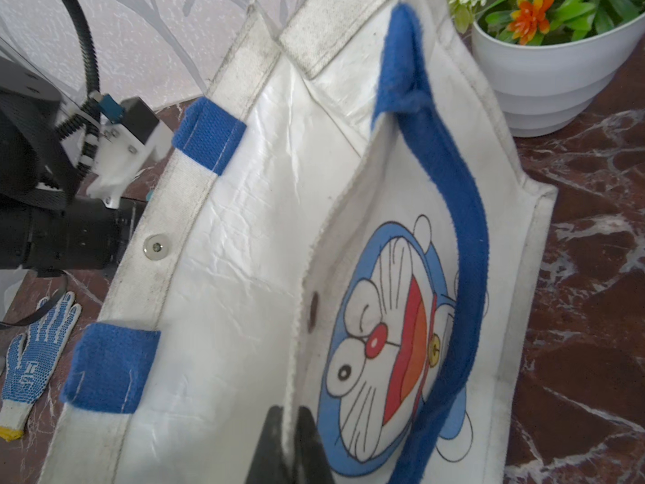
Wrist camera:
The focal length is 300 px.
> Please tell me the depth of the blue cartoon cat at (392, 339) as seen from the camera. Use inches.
6 in.
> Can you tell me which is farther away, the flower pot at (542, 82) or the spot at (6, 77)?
The flower pot at (542, 82).
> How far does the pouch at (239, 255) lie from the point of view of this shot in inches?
8 in.
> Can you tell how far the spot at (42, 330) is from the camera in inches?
19 in.
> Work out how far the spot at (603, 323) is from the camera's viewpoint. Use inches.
11 in.
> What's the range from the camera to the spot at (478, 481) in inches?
9 in.
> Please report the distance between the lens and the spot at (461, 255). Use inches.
8 in.
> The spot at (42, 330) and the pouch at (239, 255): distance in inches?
21 in.
